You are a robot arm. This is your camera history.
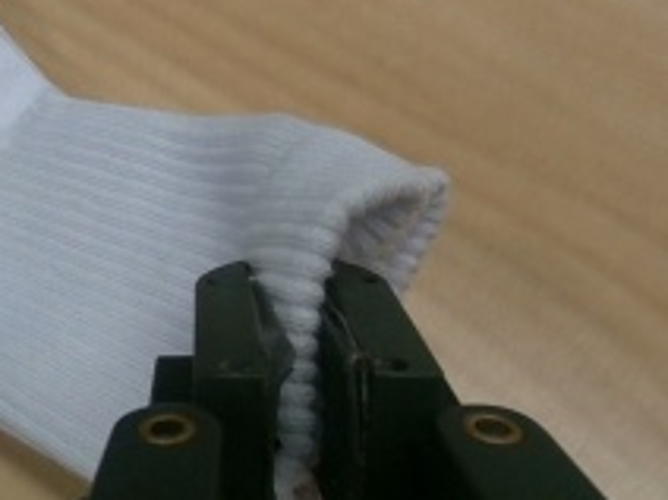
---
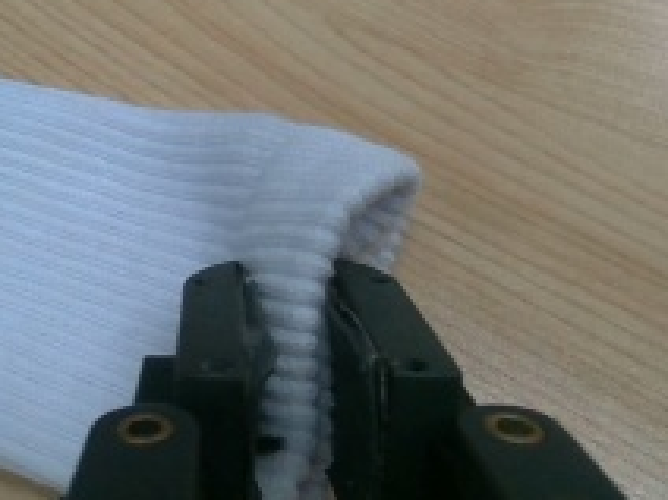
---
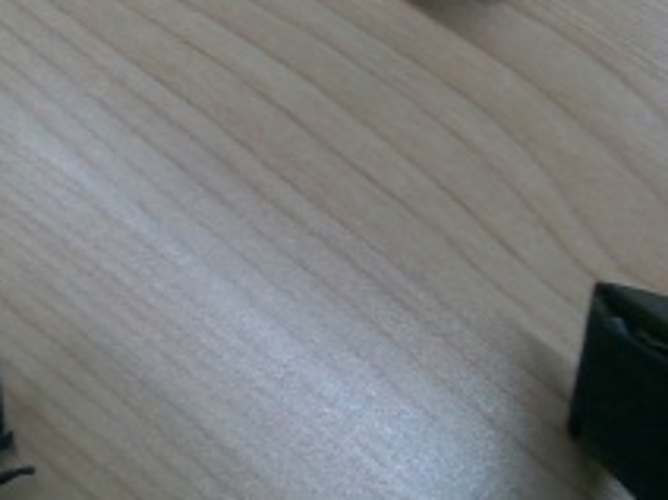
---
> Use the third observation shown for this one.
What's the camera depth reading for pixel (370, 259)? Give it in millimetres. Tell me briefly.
Looking through the camera, pixel (370, 259) is about 115 mm away.
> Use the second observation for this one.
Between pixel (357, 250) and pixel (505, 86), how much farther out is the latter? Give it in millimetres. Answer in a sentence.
Seen from the camera, pixel (505, 86) lies further off than pixel (357, 250) by about 39 mm.
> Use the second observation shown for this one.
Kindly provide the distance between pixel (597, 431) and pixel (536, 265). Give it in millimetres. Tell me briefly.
The straight-line distance between pixel (597, 431) and pixel (536, 265) is 31 mm.
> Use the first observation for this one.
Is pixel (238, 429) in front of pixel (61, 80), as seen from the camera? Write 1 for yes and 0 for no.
1
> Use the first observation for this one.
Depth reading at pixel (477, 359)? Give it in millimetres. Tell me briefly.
Measured from the camera, pixel (477, 359) is 149 mm away.
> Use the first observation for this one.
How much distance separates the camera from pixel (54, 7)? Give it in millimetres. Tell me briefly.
Measured from the camera, pixel (54, 7) is 200 mm away.
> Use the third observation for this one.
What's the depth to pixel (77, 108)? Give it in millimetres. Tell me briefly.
Along the camera's viewing axis, pixel (77, 108) is 121 mm out.
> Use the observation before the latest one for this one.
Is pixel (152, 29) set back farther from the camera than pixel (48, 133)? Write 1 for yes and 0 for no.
1
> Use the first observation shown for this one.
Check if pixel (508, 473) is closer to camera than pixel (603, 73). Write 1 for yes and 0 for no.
1
